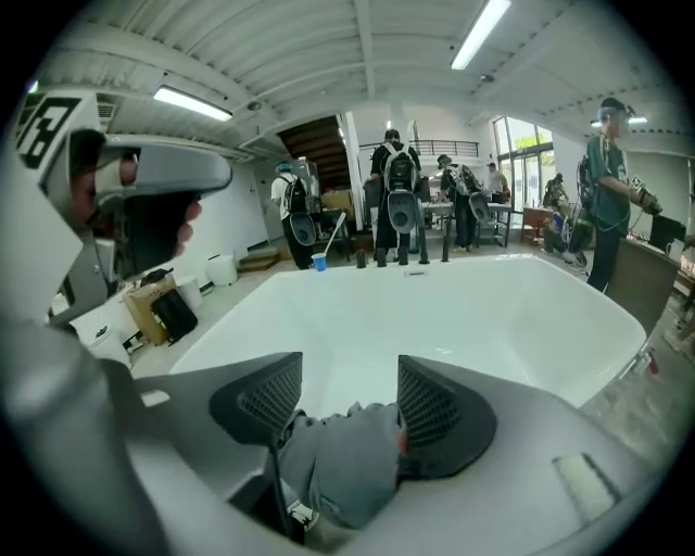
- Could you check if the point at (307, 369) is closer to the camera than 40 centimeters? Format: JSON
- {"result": false}
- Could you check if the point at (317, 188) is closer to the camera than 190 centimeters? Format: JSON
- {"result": false}
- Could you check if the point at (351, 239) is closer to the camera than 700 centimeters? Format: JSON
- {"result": true}
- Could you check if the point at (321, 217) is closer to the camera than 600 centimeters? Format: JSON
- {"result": true}
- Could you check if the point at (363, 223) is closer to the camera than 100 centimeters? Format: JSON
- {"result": false}
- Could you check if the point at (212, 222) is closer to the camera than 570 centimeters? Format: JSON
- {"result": true}
